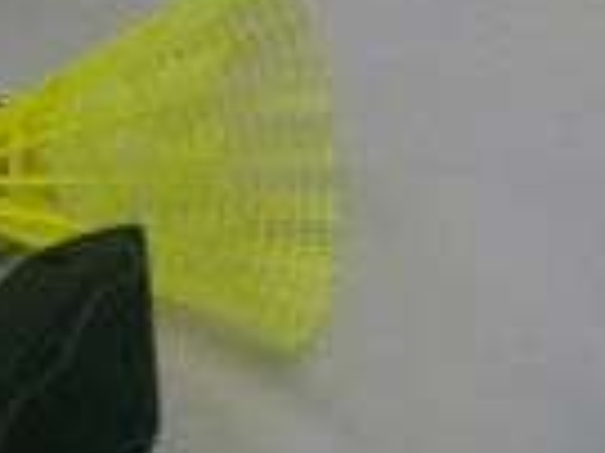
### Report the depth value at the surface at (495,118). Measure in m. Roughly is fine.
about 0.23 metres

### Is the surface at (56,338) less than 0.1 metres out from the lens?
yes

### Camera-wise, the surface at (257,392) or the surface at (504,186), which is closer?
the surface at (257,392)

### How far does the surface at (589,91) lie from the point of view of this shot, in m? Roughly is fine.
about 0.24 metres

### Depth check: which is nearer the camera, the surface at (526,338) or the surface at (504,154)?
the surface at (526,338)

